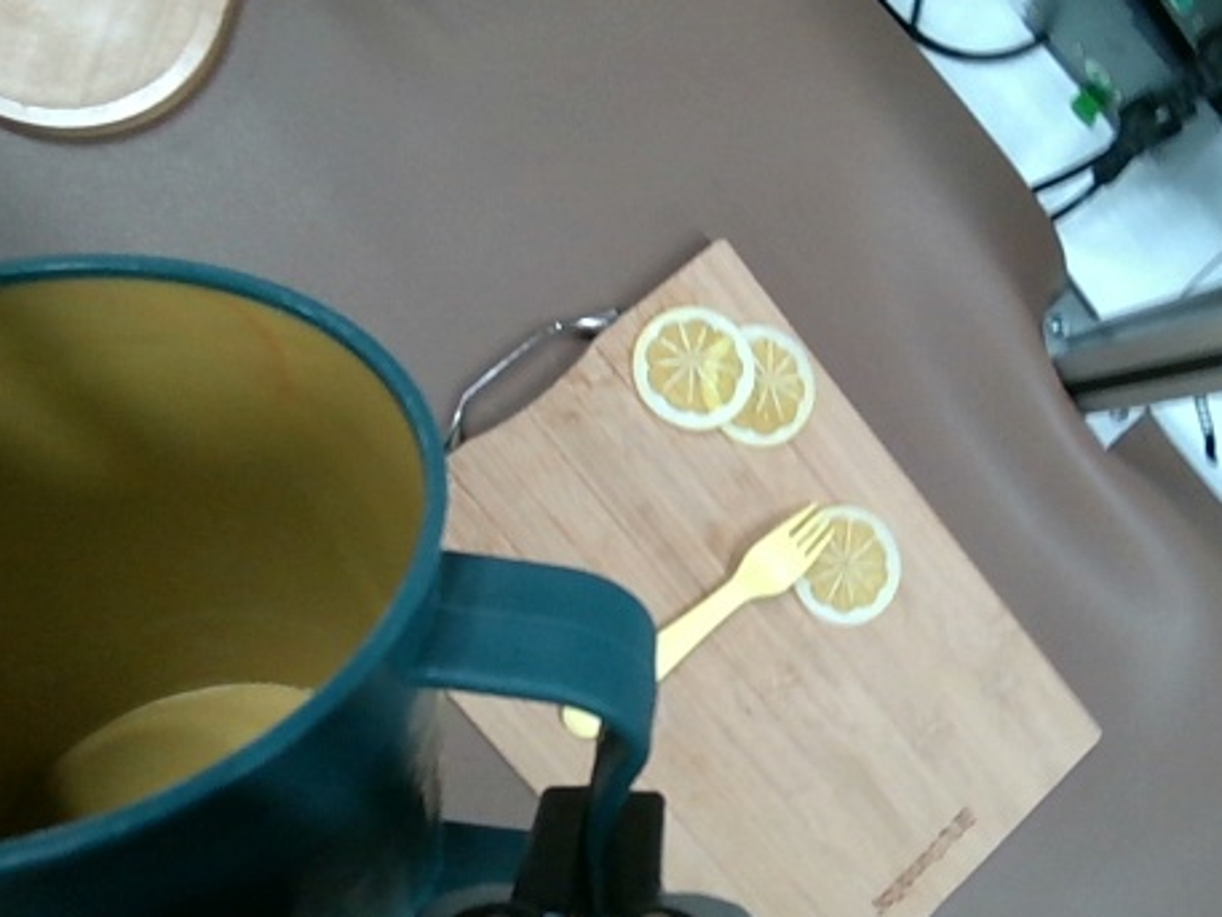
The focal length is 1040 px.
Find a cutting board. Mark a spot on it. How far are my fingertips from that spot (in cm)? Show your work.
Where the fingertips would meet: at (601, 890), depth ≈ 16.4 cm
Cutting board: at (838, 768), depth ≈ 51.3 cm
Forward = object depth − fingertip depth = 51.3 − 16.4 = 34.9 cm
Right of the fingertips ≈ 9.6 cm
Down from the fingertips ≈ 7.2 cm
Distance = √(forward² + right² + down²) = √(34.9² + 9.6² + 7.2²) = 36.9 cm
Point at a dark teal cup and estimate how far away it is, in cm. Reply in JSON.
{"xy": [113, 485], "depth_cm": 14.4}
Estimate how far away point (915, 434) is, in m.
0.533
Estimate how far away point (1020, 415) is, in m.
0.548
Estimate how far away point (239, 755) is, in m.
0.091
